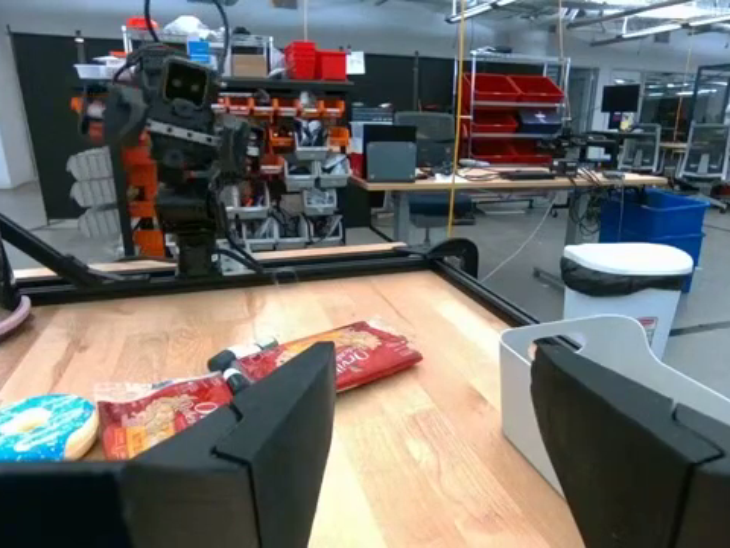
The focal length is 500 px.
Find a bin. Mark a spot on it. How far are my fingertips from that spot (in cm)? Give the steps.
Where the fingertips would meet: at (433, 363), depth ≈ 10.9 cm
Bin: at (622, 279), depth ≈ 162.4 cm
Forward = object depth − fingertip depth = 162.4 − 10.9 = 151.5 cm
Right of the fingertips ≈ 77.1 cm
Down from the fingertips ≈ -1.7 cm
Distance = √(forward² + right² + down²) = √(151.5² + 77.1² + (-1.7)²) = 170.0 cm
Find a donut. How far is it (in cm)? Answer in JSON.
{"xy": [41, 428], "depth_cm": 35.0}
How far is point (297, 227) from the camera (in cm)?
229.7
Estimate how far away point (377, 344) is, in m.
0.502
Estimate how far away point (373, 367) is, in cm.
46.2
